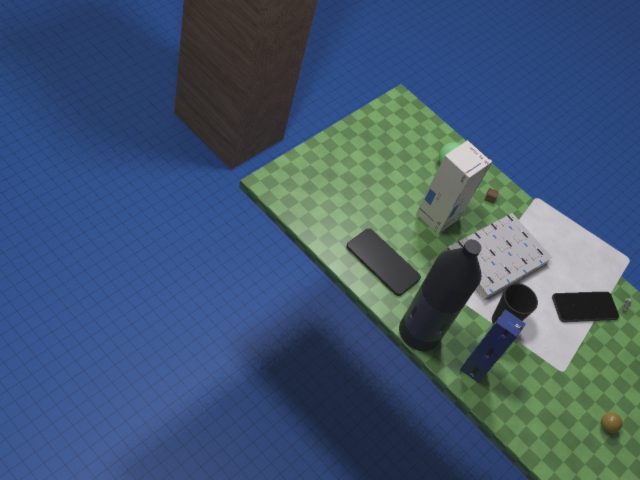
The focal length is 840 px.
Input: Next: pixel 431,396 or the phone at 383,261, which is closer to the camera? Return JSON.
Output: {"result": "phone at 383,261"}
Input: Camera distance of the cup at 516,300? Measure in feet. Return JSON.
Output: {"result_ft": 5.7}
Input: Where along the depth axis is the box at 492,346, counting from the camera? Measure in feet. Return JSON.
Output: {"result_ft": 5.1}
Input: So how far away from us is pixel 358,180 in this picture? Measure in feet. Return JSON.
Output: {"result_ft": 6.2}
Input: Which is farther out, pixel 340,309 or pixel 544,193? Return JSON.
Output: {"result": "pixel 544,193"}
Input: From the camera, how far is pixel 456,250? Measure in feet. Return JSON.
Output: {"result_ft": 4.8}
Input: So how far is the phone at 383,261 from pixel 544,193? Measure in feet. Return JSON.
Output: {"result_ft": 5.3}
